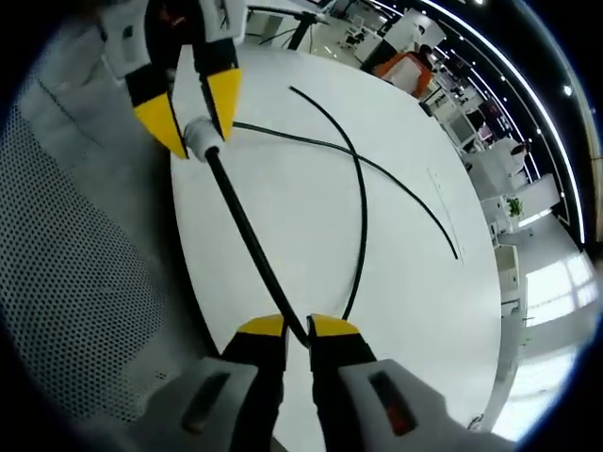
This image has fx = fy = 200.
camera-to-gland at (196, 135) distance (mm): 93
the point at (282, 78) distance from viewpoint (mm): 315
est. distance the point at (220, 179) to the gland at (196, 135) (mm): 34
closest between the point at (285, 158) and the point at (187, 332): point at (187, 332)
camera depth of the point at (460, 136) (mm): 1607
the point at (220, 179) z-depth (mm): 92
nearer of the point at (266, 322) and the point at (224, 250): point at (266, 322)
